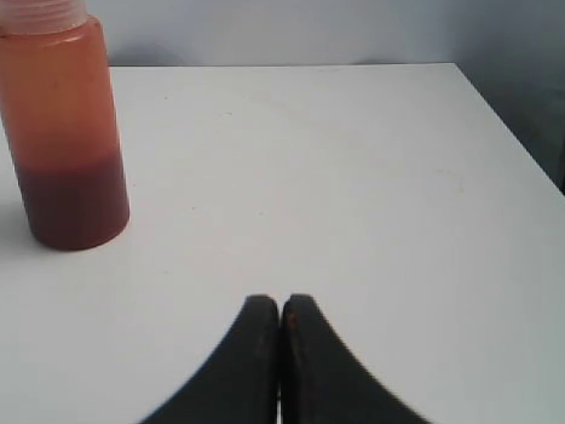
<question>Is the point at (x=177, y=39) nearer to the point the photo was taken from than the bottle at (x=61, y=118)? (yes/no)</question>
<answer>No</answer>
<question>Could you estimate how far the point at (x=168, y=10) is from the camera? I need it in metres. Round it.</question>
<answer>0.67 metres</answer>
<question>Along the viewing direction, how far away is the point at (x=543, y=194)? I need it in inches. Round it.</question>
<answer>19 inches</answer>
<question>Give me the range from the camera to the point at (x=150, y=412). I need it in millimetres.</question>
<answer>303 millimetres</answer>
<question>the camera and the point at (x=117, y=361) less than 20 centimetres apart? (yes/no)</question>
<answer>No</answer>
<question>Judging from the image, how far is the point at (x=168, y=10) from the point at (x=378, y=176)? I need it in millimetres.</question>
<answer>335 millimetres</answer>
